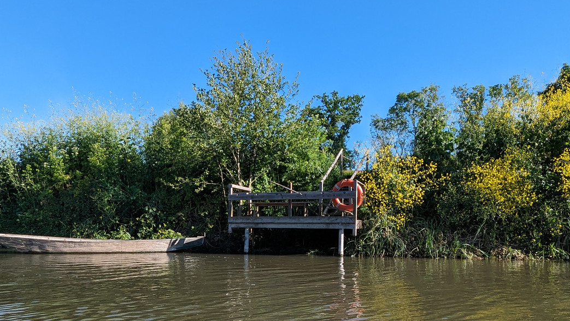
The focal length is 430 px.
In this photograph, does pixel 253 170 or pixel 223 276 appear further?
pixel 253 170

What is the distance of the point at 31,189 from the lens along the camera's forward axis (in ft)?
59.6

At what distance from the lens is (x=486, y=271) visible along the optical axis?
886 cm

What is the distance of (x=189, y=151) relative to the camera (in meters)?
15.9

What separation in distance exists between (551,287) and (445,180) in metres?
7.01

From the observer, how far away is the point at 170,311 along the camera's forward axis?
16.5 feet

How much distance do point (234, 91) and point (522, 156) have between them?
9508 mm

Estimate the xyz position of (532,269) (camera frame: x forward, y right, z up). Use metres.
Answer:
(9.29, 5.53, -2.43)

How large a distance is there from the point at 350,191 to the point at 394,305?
7.28 meters

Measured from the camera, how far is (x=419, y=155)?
586 inches

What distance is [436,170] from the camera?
14.2 metres

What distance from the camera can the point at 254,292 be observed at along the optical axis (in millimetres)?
6234

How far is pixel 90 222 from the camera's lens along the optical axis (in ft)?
53.6

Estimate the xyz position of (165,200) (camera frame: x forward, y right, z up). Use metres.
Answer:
(16.05, -4.48, -1.53)

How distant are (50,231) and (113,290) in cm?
1239

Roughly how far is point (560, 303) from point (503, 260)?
630 centimetres

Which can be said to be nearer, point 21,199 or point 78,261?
point 78,261

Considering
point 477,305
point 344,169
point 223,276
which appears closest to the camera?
point 477,305

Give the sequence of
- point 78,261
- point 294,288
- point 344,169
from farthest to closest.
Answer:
1. point 344,169
2. point 78,261
3. point 294,288

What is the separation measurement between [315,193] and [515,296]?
7493mm

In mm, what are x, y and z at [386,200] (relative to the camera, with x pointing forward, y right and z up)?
(12874, 3095, -1238)

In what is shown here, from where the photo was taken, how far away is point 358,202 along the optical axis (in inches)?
507

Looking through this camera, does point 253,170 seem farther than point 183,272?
Yes
